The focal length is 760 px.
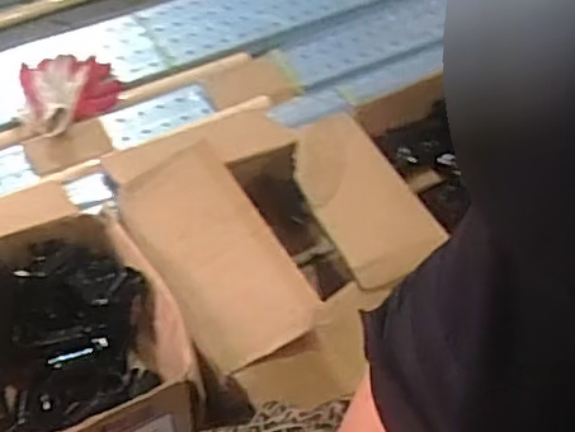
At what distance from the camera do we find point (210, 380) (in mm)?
824

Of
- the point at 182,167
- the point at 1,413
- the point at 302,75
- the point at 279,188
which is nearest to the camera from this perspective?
the point at 1,413

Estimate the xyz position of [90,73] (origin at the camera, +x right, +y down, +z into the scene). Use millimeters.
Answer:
(-326, -238, 1242)

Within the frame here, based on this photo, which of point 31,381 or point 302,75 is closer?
point 31,381

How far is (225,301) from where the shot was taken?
881mm

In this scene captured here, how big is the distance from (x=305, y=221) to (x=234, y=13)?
0.491m

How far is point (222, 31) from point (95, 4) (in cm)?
33.6

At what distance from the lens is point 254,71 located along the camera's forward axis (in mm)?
1335

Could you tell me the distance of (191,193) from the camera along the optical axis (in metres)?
0.964

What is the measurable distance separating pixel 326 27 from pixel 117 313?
2.449 feet

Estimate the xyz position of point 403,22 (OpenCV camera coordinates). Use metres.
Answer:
(0.210, -0.356, 1.446)

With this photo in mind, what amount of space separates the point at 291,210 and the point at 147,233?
0.839 feet

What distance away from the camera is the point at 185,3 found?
1.404 metres

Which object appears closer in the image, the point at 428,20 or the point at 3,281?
the point at 3,281

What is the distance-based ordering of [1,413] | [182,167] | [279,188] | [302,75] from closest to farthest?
[1,413] < [182,167] < [279,188] < [302,75]

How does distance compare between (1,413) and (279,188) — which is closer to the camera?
(1,413)

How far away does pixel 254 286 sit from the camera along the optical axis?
0.899 m

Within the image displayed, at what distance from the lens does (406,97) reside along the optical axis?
1.148 meters

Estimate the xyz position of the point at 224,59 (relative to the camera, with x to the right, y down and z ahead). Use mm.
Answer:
(-112, -276, 1342)

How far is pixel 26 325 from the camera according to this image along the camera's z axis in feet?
2.882

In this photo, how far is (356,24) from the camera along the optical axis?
1435 mm

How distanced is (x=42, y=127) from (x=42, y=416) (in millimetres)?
466

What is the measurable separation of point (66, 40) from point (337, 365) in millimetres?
767
